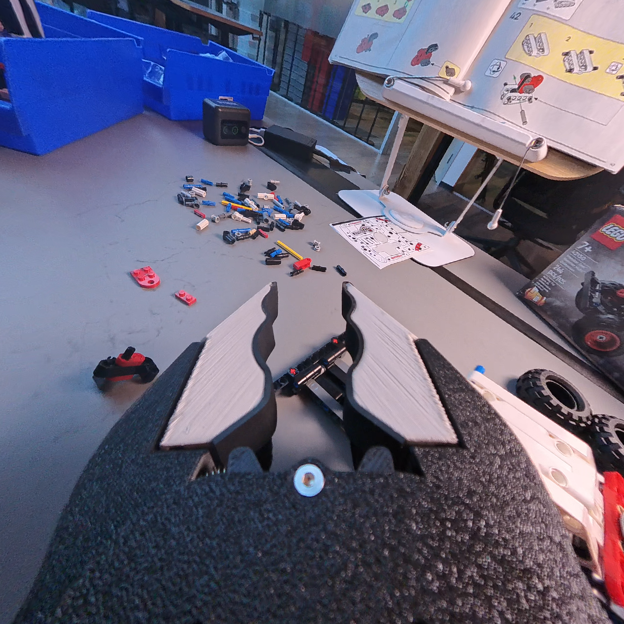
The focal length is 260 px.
I'm wondering how far the black beam assembly at x=314, y=371 is from the point at x=245, y=456. Answer: 133 mm
whether the point at x=62, y=213 is farther from the viewer than the set box at x=591, y=287
Yes or no? Answer: No
Which of these two is further from the camera: the point at x=110, y=280, the black-red sub-assembly at x=124, y=368? Answer: The point at x=110, y=280
For my depth test, please say which of the black beam assembly at x=314, y=371 and the grey table at x=84, y=219 is the farther object. Answer: The grey table
Under 130 mm from the camera, the booklet stand at x=439, y=111? Yes or no? Answer: No
